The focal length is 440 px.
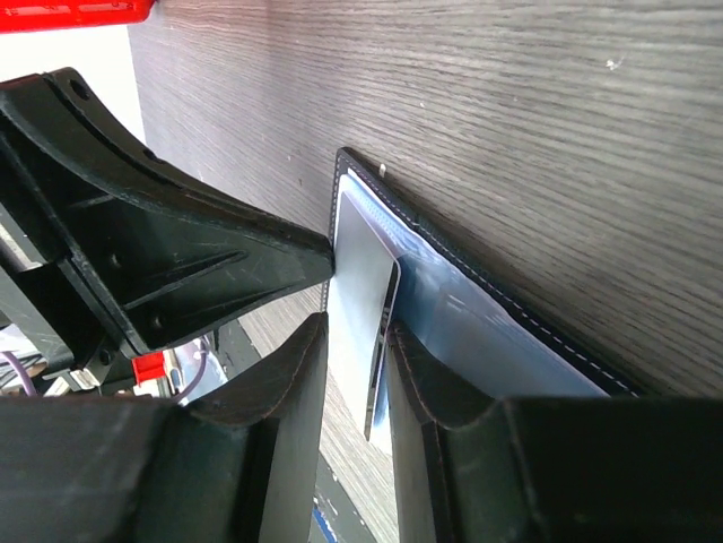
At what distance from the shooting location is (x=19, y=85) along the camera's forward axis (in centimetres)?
12.9

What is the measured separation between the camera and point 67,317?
0.152 m

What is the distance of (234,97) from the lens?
0.267 meters

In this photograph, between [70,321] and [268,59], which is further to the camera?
[268,59]

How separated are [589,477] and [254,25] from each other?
24.3 centimetres

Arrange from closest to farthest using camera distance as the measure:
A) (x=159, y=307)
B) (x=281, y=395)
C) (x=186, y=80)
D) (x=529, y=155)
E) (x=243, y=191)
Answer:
(x=281, y=395), (x=529, y=155), (x=159, y=307), (x=243, y=191), (x=186, y=80)

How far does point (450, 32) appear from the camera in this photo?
11.4cm

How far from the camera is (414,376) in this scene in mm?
91

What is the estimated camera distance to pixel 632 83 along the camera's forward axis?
0.263 ft

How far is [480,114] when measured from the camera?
11.1 cm

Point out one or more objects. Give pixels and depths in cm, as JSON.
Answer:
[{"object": "pale grey credit card", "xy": [364, 300], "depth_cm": 16.8}]

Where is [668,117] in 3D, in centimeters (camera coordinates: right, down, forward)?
(5.3, -2.7, 7.6)

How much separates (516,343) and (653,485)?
8.4 centimetres

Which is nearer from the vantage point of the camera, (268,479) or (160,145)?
(268,479)

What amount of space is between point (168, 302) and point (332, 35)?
0.120m

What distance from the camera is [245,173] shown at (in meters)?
0.279

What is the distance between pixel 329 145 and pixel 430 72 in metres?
0.066

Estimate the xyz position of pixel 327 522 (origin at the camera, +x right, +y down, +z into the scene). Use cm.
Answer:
(-2.4, 16.7, 29.2)
